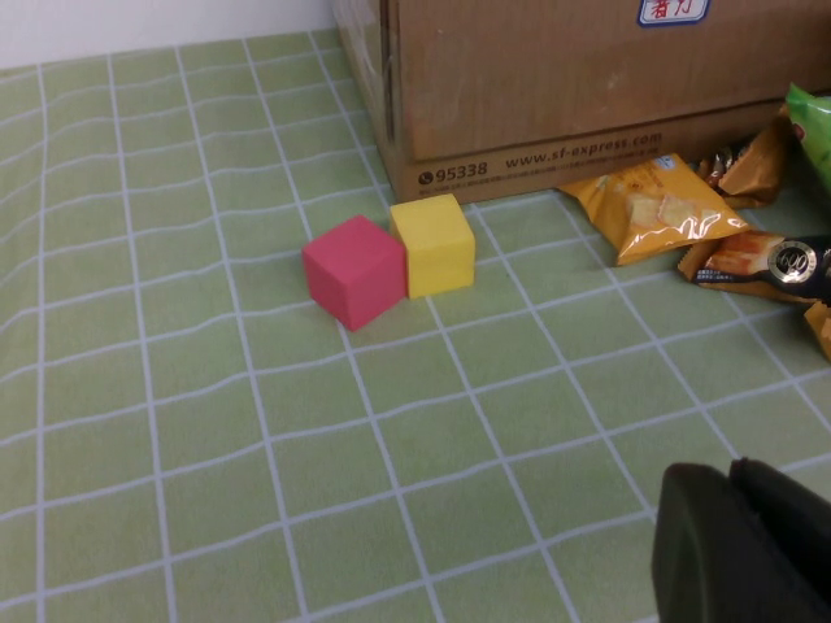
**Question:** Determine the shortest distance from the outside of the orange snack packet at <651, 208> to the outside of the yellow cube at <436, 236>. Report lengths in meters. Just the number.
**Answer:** 0.076

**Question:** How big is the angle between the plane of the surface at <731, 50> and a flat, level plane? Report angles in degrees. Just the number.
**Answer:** 87

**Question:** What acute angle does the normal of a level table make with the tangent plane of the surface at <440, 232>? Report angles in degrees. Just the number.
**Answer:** 87

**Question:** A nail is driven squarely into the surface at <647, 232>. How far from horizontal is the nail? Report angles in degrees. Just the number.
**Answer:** 60

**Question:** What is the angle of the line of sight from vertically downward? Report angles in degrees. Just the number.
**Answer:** 43

